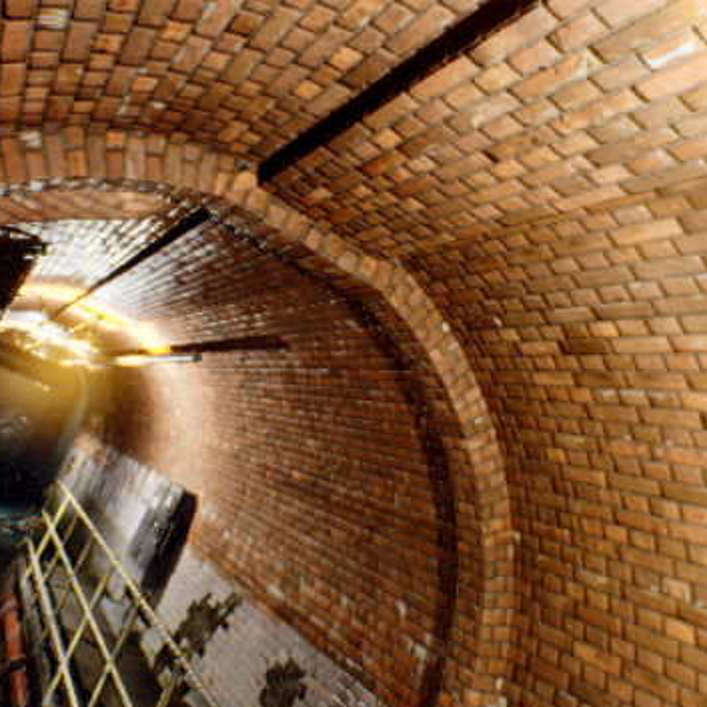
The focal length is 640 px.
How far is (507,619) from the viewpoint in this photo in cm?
410

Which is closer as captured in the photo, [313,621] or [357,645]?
[357,645]

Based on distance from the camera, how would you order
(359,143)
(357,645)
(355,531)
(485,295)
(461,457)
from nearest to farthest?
(359,143), (485,295), (461,457), (357,645), (355,531)

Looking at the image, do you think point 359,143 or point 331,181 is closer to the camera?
point 359,143

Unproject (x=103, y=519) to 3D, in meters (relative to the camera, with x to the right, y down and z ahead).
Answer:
(-4.96, 3.19, 13.34)

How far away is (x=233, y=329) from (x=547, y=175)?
5135 mm

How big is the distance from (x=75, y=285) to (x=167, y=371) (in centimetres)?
249

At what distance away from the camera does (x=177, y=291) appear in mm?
6312

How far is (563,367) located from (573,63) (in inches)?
76.0

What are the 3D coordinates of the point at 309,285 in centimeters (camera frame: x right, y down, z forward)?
(-33, -54, 479)

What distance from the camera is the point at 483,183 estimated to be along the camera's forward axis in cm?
243

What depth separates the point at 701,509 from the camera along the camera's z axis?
2.99 m

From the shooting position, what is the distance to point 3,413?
2369cm

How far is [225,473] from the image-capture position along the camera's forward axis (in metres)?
8.77

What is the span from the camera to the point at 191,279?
564 cm

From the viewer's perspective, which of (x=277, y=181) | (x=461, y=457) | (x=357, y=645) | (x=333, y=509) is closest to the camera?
(x=277, y=181)

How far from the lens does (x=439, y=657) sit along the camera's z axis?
4550 mm

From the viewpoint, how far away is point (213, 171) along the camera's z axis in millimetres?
3188

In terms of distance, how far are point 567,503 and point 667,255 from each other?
5.70 feet

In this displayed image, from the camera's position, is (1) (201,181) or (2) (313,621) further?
(2) (313,621)

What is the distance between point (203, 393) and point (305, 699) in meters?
4.76

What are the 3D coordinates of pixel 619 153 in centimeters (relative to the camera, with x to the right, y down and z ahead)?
(85, -65, 197)

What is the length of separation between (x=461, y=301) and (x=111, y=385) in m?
14.2
